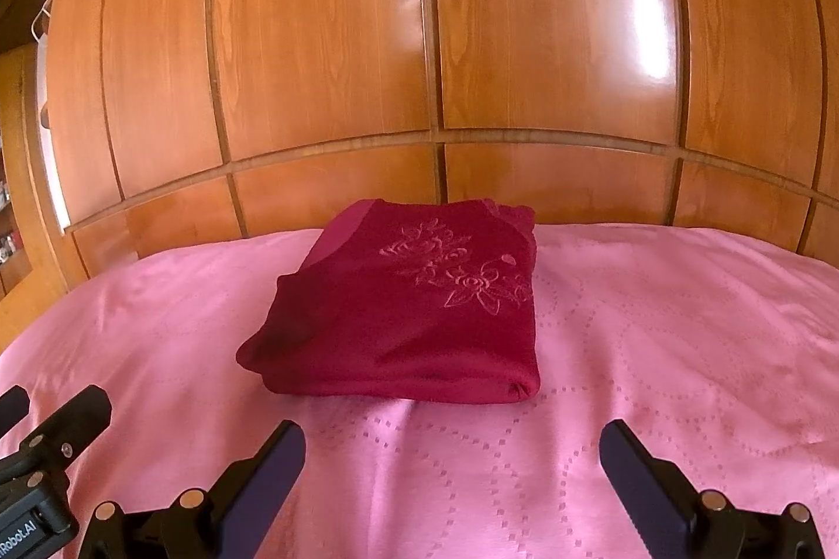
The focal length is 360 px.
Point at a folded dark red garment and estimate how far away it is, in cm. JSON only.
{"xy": [404, 314], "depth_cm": 25.3}
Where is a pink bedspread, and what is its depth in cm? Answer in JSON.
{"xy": [656, 402], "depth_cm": 23.6}
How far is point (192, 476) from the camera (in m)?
0.20
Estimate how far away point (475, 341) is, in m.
0.24
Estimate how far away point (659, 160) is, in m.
0.48
